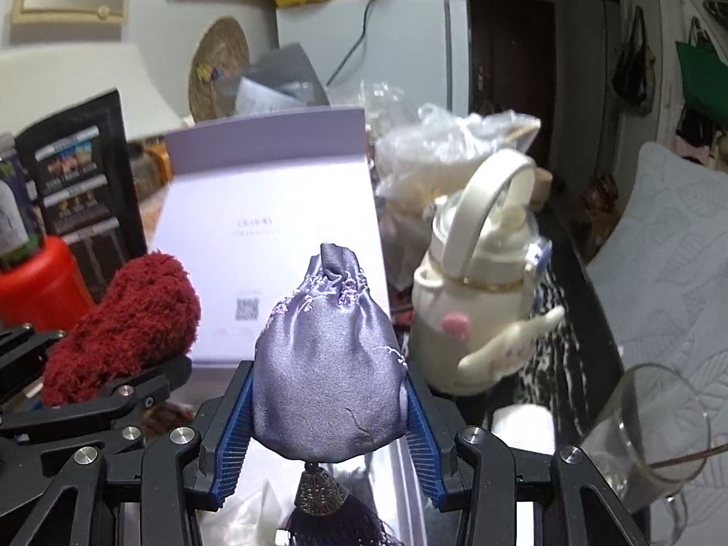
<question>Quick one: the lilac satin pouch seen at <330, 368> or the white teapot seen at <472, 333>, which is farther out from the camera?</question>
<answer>The white teapot, it's more distant.</answer>
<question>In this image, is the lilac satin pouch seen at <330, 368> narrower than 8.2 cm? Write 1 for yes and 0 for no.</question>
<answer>1</answer>
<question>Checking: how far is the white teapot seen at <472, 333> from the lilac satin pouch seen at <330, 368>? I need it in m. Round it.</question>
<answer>About 0.15 m, straight-line.</answer>
